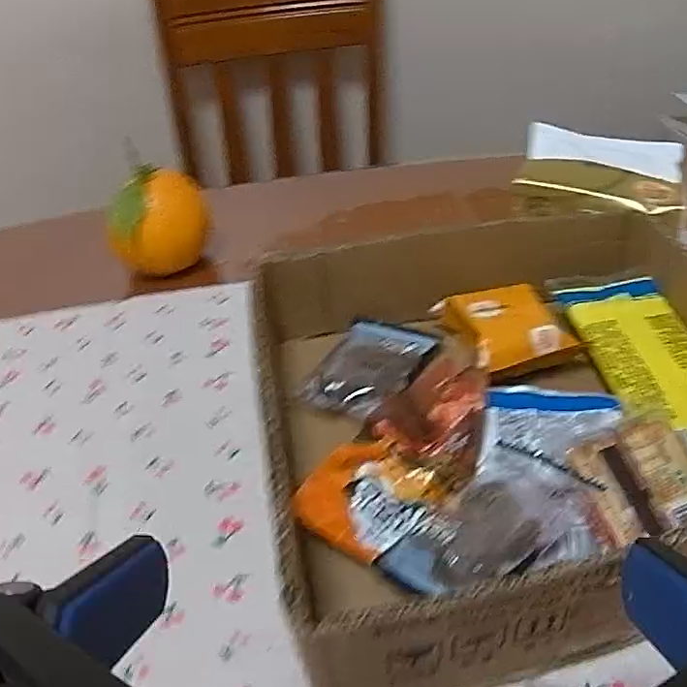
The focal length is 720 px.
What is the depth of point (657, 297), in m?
0.427
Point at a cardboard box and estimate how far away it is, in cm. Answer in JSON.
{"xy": [379, 646], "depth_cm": 23.2}
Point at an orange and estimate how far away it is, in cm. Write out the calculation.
Location: (158, 218)
Endpoints: (144, 274), (171, 170)
Size in the image = √((171 − 144)² + (274 − 170)²) = 107 px
Real size ≈ 8.0 cm
Distance from the camera = focal length × real size ÷ size in the image = 720 × 8.0 ÷ 107 = 53.8 cm
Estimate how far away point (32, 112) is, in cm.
112.1
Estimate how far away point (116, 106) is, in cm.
115.6
